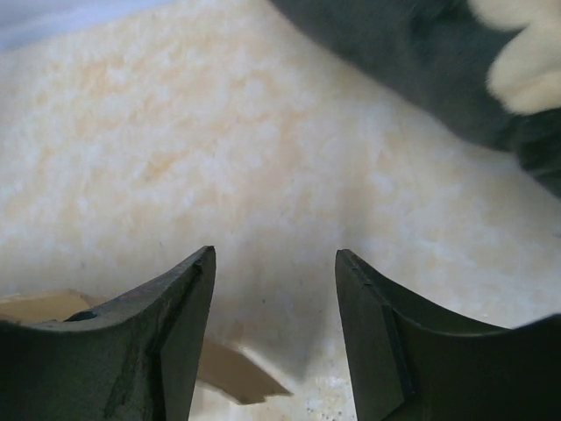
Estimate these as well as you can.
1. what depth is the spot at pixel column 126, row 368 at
It's 0.063 metres away.
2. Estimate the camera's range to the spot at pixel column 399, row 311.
Around 0.082 metres.
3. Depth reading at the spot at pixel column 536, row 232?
It's 0.256 metres away.
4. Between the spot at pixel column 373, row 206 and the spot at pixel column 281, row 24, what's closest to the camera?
The spot at pixel column 373, row 206, I think.
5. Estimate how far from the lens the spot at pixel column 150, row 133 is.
Roughly 0.411 metres from the viewpoint.
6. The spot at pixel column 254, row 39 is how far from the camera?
0.399 metres, roughly.
